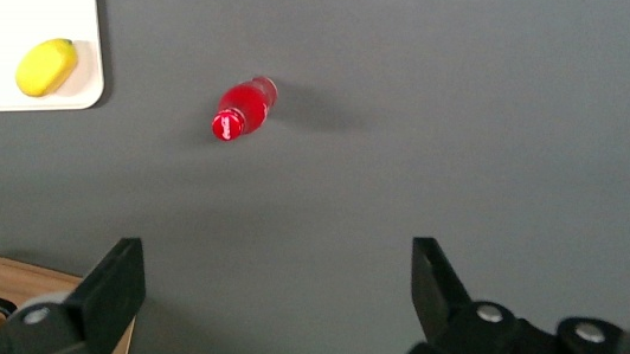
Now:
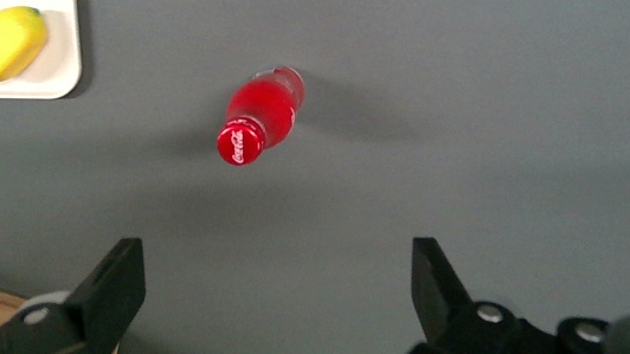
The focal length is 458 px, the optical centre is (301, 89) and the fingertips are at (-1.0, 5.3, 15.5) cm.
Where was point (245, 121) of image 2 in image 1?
[230, 111]
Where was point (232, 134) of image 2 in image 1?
[222, 119]
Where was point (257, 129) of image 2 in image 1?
[239, 116]
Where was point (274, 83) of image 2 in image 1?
[251, 87]
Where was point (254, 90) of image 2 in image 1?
[236, 91]
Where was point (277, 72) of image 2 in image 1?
[255, 80]
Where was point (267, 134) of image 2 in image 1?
[246, 120]
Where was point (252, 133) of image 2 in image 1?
[235, 118]
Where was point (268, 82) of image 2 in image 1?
[247, 86]
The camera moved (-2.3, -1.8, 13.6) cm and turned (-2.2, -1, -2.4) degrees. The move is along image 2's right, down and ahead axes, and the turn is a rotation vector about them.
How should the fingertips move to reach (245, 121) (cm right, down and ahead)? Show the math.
Same point in image 1: (230, 111)
Lens distortion: small
With the camera's turn undone = (230, 111) rotated by (2.2, 1, 2.4) degrees = (238, 91)
Shift in y = 91 - 121 = -30 px
Pixels from centre = 91 - 89 = 2 px
Depth = (focal length * move down - pixels from centre * move ahead) / shift = (458 * (-1.8) - 2 * 13.6) / (-30) = (-824.4 - 27.2) / (-30) = -851.6 / (-30) = 28.4 cm
Right of the camera = (x - centre x) * depth / focal length = (245 - 301) * 28.4 / 458 = -3.5 cm
Down from the camera = (y - centre y) * depth / focal length = (121 - 89) * 28.4 / 458 = 2.0 cm
Offset = (right, down, depth) - fingertips = (-3.5, 2.0, 28.4) - (-1.0, 5.3, 15.5) = (-2.5, -3.3, 12.9) cm
Between the fingers? no
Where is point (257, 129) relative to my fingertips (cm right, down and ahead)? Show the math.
Same point in image 1: (239, 116)
Lens distortion: small
With the camera's turn undone = (239, 116) rotated by (2.2, 1, 2.4) degrees = (246, 96)
Shift in y = 96 - 129 = -33 px
Pixels from centre = 96 - 89 = 7 px
Depth = (focal length * move down - pixels from centre * move ahead) / shift = (458 * (-1.8) - 7 * 13.6) / (-33) = (-824.4 - 95.2) / (-33) = -919.6 / (-33) = 27.9 cm
Right of the camera = (x - centre x) * depth / focal length = (257 - 301) * 27.9 / 458 = -2.7 cm
Down from the camera = (y - centre y) * depth / focal length = (129 - 89) * 27.9 / 458 = 2.4 cm
Offset = (right, down, depth) - fingertips = (-2.7, 2.4, 27.9) - (-1.0, 5.3, 15.5) = (-1.7, -2.9, 12.4) cm
Between the fingers? no
